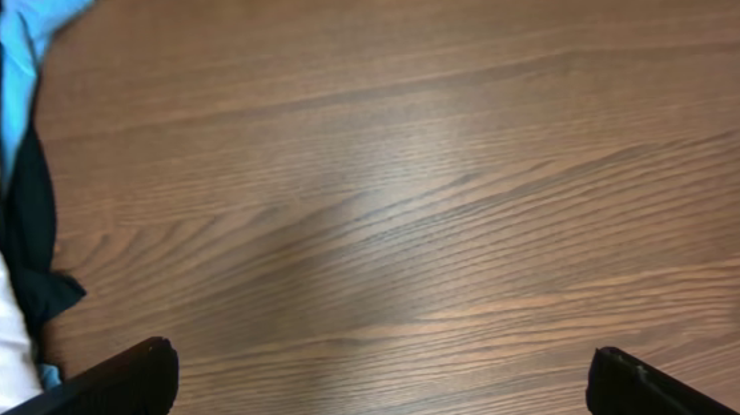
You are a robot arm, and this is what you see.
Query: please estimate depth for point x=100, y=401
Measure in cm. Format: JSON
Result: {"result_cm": 7.2}
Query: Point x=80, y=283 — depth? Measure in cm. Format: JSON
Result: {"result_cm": 38.0}
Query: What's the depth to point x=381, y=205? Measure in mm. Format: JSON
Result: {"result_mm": 395}
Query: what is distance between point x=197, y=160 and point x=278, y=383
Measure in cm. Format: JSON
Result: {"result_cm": 21.1}
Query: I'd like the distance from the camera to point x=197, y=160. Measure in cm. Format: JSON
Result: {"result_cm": 39.1}
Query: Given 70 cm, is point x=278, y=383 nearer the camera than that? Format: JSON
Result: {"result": true}
